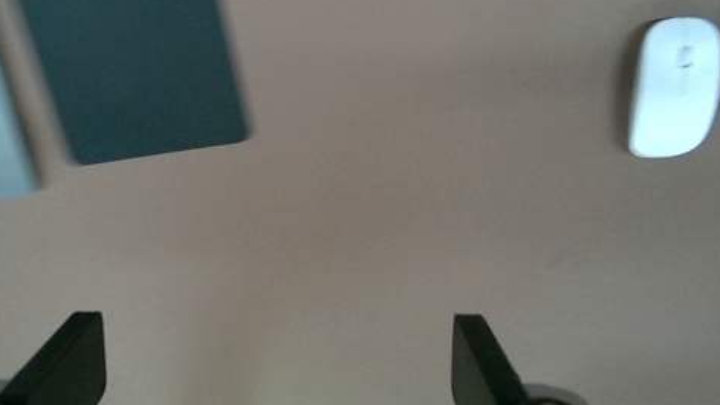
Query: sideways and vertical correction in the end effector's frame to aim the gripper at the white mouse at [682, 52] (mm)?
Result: Right 283 millimetres, then up 89 millimetres.
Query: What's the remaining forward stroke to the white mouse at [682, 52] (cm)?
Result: Around 28.2 centimetres.
